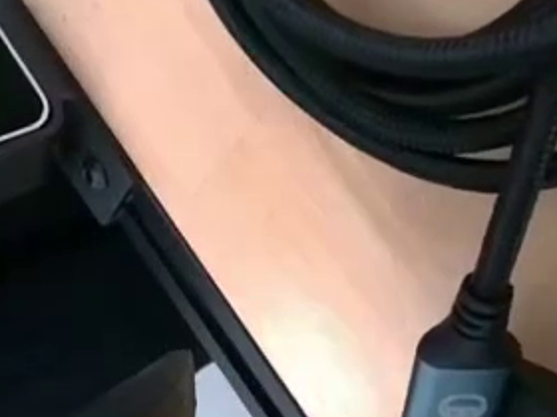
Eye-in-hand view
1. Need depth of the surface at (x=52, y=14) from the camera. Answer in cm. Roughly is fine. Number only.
14
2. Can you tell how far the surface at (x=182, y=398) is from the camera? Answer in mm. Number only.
91
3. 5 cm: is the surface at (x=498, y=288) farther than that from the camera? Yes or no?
Yes.
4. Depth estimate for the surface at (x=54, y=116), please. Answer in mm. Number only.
149
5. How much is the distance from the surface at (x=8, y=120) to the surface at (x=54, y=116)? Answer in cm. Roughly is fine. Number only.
1
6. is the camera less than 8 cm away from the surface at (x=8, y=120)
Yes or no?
No.
